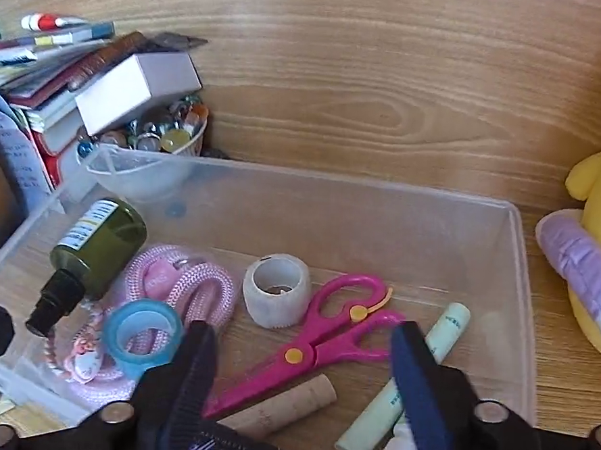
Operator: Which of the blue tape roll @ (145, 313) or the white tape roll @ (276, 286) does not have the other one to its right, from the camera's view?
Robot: The white tape roll.
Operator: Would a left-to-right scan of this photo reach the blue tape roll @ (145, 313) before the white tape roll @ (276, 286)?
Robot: Yes.
